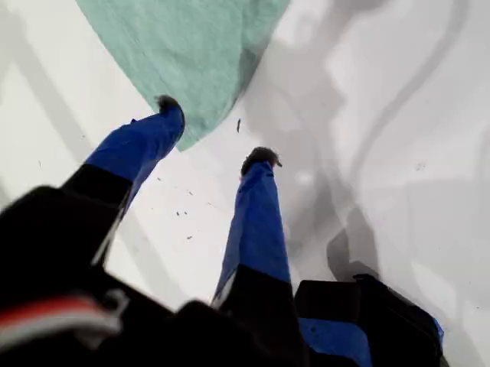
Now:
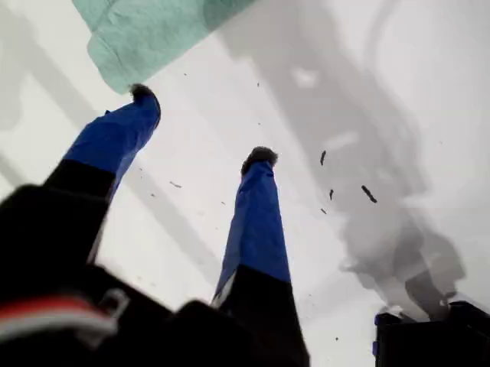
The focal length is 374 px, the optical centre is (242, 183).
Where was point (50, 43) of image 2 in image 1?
[37, 37]
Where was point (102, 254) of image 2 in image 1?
hidden
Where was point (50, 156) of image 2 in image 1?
[16, 141]
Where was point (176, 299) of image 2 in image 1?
hidden
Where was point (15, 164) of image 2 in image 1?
out of view
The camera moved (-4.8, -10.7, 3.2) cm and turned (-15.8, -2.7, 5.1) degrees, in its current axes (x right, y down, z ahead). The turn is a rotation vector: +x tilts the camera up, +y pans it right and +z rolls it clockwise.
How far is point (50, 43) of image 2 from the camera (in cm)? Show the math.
Same point in image 1: (37, 37)
Lens distortion: small
With the camera's turn undone = (37, 37) rotated by (15.8, 2.7, -5.1) degrees = (11, -71)
Shift in y = -71 - 43 = -114 px
Pixels from centre = -71 - 183 = -254 px
Depth = (focal length * move down - pixels from centre * move ahead) / shift = (374 * (-10.7) - (-254) * 3.2) / (-114) = (-4001.8 - (-812.8)) / (-114) = -3189 / (-114) = 28.0 cm
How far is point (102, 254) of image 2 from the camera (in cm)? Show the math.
Same point in image 1: hidden, so can't triangulate
Depth by eye: about 41.2 cm
